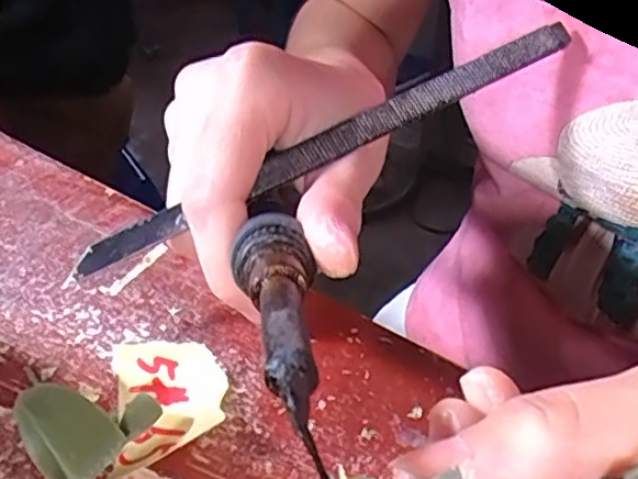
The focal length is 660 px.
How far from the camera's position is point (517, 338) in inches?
12.33

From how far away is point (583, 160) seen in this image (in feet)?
0.728

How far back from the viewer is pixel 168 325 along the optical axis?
205 millimetres

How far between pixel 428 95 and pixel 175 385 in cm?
11.3

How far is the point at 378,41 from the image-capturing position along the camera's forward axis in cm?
38.7

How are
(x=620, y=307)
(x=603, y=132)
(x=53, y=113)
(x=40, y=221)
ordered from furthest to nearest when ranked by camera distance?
1. (x=53, y=113)
2. (x=620, y=307)
3. (x=40, y=221)
4. (x=603, y=132)

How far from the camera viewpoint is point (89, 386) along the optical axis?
187 mm

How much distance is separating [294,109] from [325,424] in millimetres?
88

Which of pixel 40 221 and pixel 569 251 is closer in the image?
pixel 40 221

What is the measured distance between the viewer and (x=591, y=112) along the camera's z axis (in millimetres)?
214

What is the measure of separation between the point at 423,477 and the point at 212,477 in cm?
7.7

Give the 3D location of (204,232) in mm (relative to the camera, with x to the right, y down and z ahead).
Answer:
(-30, -2, 176)

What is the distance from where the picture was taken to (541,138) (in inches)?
9.16

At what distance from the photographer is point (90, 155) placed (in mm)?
658

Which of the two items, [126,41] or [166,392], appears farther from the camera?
[126,41]

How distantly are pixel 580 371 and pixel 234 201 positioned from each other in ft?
0.623

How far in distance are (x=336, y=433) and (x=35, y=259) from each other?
124 mm

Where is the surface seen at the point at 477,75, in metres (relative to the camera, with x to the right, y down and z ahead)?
(0.048, -0.050, 0.202)

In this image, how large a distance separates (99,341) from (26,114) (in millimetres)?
437

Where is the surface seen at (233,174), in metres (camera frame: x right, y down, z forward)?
(-0.023, -0.017, 0.177)

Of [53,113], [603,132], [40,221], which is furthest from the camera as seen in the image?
[53,113]

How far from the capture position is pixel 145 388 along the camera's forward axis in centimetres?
18.0

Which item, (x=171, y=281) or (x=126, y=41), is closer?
(x=171, y=281)
